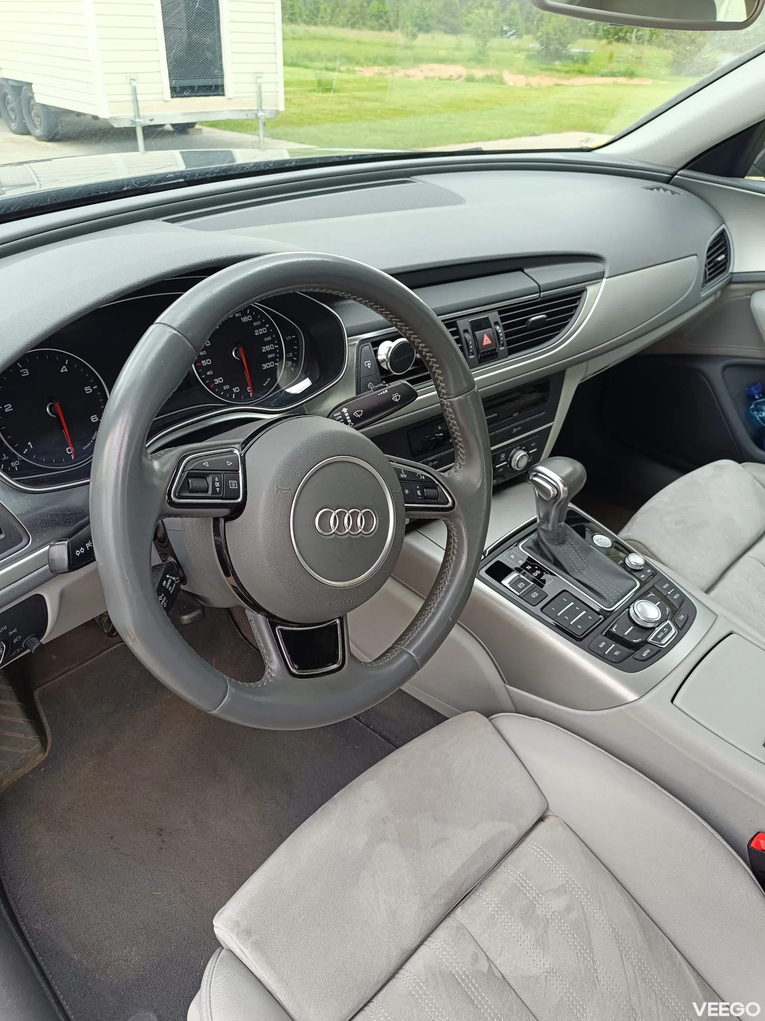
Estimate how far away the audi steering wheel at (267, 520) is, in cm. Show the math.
Endpoints: (289, 252), (289, 729)
Physical size: about 39.6 cm
Size in pixels = 729 - 252 = 477 px
Focal length: about 710 px
Distance from the camera = focal length * physical size / size in pixels = 710 * 39.6 / 477 = 58.9 cm
